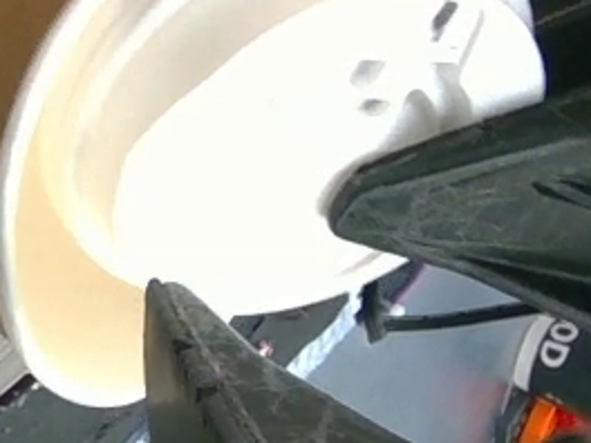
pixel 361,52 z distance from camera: 15.3 cm
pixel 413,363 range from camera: 62.6 cm
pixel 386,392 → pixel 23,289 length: 47.2 cm
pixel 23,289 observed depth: 14.6 cm
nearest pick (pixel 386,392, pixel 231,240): pixel 231,240
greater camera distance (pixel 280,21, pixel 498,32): pixel 498,32
